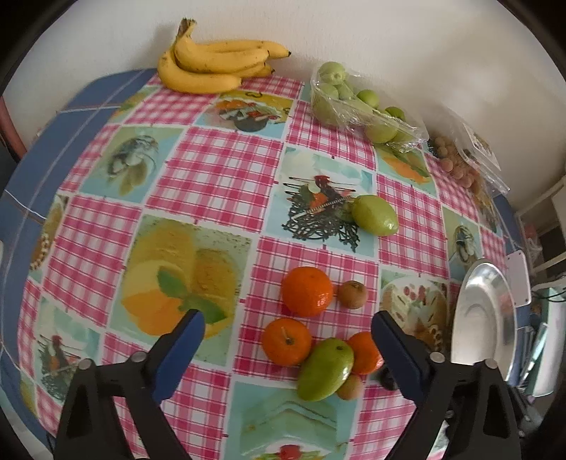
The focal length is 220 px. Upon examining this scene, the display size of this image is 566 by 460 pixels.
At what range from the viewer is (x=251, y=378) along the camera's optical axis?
15.5cm

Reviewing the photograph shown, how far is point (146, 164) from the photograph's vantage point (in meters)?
0.201

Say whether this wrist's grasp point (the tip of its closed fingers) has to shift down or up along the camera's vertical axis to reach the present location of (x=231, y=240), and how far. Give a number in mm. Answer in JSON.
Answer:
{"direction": "up", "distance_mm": 42}

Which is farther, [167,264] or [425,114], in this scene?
[425,114]

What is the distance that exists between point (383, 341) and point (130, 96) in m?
0.481

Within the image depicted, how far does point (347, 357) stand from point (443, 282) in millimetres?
183

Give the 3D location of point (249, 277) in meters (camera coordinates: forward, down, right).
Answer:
(0.185, 0.025, -0.032)

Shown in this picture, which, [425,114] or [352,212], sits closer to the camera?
[352,212]

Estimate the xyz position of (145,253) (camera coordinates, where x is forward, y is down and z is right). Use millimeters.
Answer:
(171, 4, -131)

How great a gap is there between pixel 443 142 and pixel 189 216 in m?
0.477

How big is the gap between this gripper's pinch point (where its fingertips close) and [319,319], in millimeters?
67

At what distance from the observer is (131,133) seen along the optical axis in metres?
0.210

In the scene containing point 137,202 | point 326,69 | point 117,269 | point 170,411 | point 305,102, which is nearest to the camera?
point 170,411

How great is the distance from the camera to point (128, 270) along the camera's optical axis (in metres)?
0.162

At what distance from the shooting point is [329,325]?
0.184 m

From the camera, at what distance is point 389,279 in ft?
0.691

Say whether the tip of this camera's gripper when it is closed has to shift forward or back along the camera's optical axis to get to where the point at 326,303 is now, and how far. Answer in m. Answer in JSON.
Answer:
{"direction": "forward", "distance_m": 0.033}

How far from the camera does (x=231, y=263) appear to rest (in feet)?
0.609

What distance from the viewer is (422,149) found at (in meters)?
0.326

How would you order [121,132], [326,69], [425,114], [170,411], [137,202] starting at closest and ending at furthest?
[170,411], [137,202], [121,132], [326,69], [425,114]

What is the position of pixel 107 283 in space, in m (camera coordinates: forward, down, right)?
(0.152, 0.033, -0.170)

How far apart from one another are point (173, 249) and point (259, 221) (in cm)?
8.6

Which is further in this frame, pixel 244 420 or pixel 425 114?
pixel 425 114

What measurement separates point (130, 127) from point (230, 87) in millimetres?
161

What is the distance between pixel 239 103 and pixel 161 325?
11.88 inches

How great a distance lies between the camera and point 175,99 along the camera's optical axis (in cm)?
24.9

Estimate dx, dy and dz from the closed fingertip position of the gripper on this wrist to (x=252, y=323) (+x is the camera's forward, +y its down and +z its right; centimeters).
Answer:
(4.1, 2.7, -2.8)
